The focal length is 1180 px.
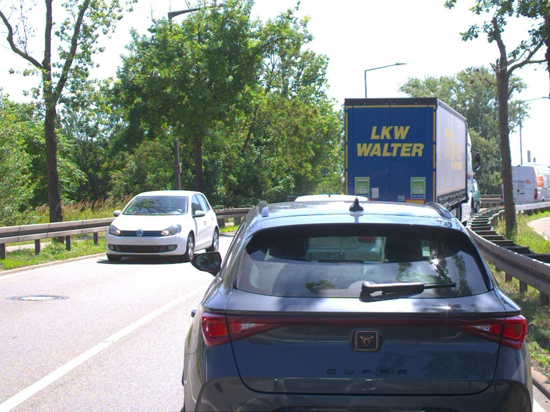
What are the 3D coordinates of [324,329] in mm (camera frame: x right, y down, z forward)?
(213, 527, 5045)

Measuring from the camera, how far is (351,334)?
16.6ft

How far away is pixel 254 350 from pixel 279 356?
0.44 feet

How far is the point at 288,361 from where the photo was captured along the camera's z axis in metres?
5.09

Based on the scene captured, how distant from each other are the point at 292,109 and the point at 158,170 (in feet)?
28.3

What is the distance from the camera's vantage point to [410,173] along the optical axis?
32.4 meters

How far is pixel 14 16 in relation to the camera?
2699 centimetres

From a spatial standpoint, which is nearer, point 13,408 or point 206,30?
point 13,408

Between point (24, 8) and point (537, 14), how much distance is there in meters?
16.3

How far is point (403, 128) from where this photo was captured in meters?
32.4

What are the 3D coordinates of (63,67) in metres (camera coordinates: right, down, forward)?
(-5.11, -3.31, 28.32)

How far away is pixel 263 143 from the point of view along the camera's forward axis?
184 feet

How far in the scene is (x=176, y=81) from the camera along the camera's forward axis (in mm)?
38294

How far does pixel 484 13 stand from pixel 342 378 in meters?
11.6

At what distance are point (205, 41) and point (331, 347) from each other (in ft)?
114

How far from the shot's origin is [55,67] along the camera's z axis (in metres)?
28.4

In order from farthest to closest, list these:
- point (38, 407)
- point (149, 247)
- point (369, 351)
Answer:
point (149, 247)
point (38, 407)
point (369, 351)

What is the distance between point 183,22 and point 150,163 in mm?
16127

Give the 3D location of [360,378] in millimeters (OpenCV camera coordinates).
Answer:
(360, 725, 4994)

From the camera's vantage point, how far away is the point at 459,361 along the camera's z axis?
5064mm

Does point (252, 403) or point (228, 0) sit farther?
point (228, 0)

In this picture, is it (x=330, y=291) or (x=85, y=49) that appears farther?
(x=85, y=49)

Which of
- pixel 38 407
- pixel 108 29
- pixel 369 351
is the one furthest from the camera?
pixel 108 29
